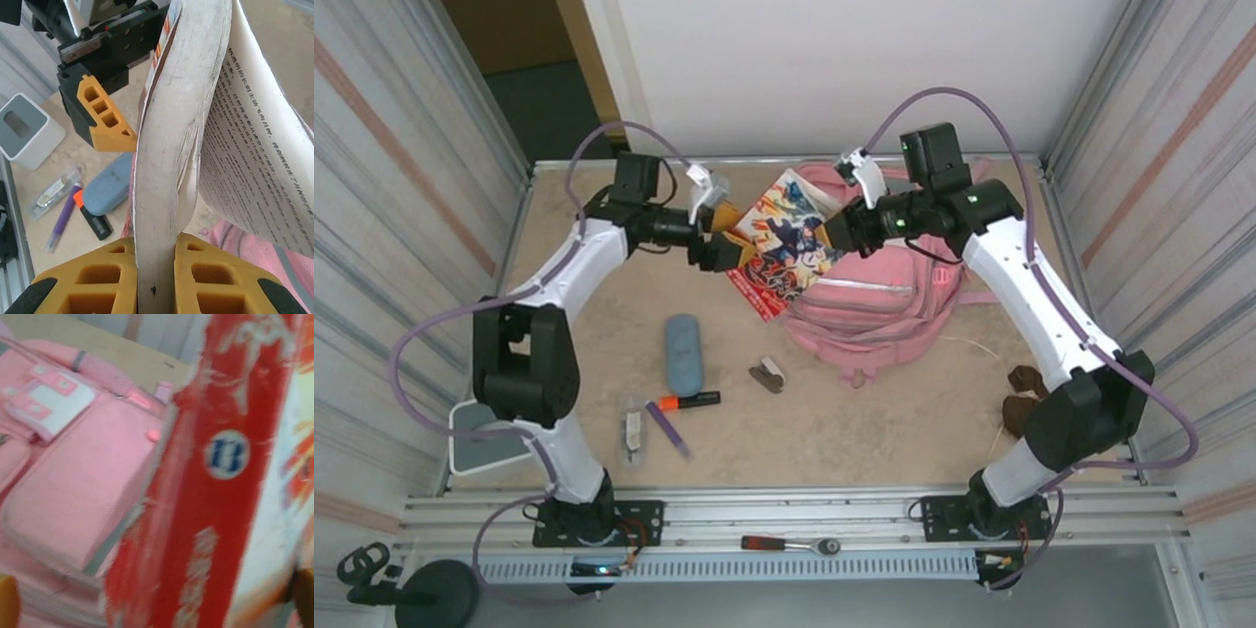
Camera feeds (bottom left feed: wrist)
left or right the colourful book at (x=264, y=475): Right.
